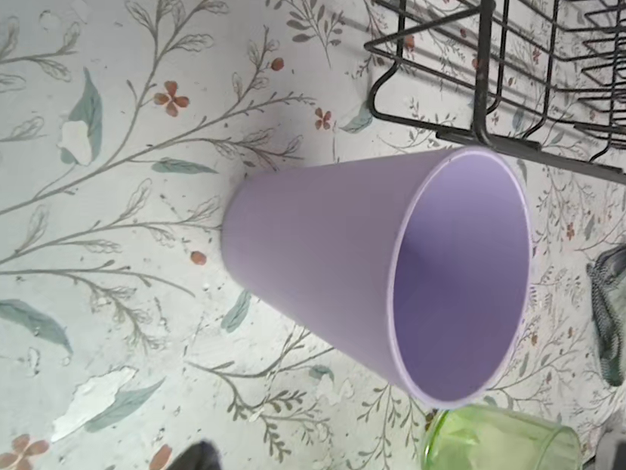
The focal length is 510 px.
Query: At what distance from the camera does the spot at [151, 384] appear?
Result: 10.0 inches
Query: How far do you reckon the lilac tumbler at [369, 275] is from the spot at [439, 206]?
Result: 3.0 inches
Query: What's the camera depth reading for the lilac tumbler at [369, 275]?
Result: 6.2 inches
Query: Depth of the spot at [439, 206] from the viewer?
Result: 8.7 inches
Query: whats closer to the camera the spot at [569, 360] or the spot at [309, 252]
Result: the spot at [309, 252]
